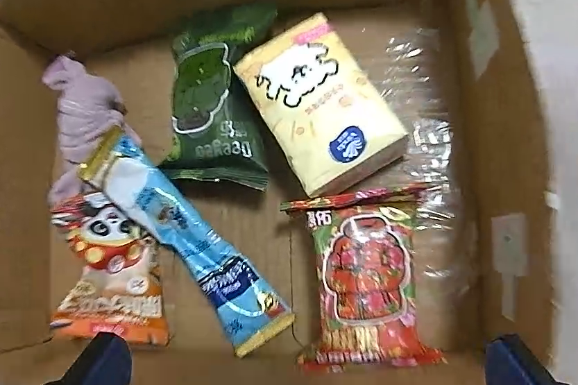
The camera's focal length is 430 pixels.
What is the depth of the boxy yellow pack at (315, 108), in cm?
22.3
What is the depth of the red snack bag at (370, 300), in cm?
22.3
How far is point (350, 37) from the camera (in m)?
0.270
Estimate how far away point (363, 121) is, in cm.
20.8
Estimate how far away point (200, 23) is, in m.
0.266
